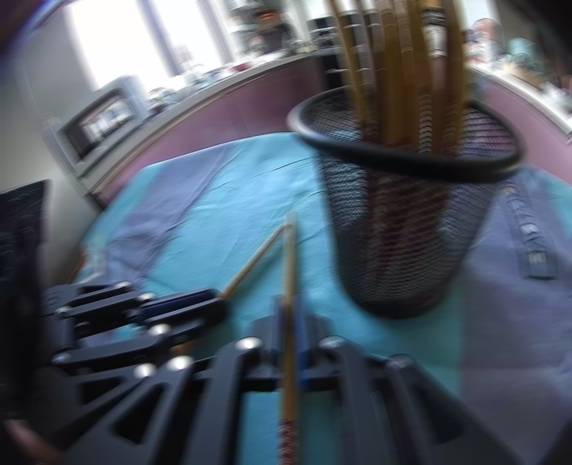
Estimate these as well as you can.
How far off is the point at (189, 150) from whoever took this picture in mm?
700 mm

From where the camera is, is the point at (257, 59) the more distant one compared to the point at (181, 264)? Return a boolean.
true

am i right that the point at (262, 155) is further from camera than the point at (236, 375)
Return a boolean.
true

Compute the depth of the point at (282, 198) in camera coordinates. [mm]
192 mm

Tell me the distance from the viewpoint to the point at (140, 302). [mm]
111 mm

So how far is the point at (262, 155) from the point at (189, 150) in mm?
614 mm

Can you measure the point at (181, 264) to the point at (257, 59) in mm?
2019 mm

